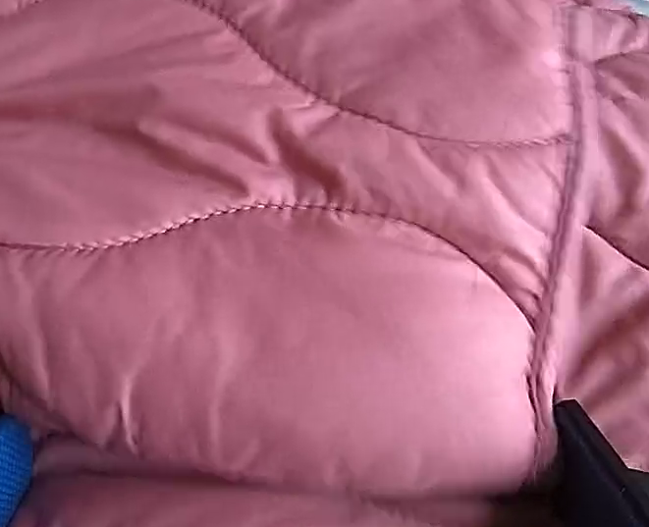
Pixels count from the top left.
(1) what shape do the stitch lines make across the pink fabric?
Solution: wavy, curved lines
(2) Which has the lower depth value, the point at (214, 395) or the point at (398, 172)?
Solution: The point at (214, 395) is nearer the lens.
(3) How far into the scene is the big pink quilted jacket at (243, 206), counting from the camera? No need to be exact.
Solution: 11 cm from the camera.
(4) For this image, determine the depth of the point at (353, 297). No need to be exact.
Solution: Close to 10 cm.
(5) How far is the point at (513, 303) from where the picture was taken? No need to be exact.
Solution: 11 cm from the camera.
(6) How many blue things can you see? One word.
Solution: One
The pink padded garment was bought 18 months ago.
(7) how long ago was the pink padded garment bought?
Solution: It was bought 18 months ago.
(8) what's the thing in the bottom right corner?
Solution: It looks like a black gripper finger.
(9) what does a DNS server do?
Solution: It translates domain names into IP addresses.
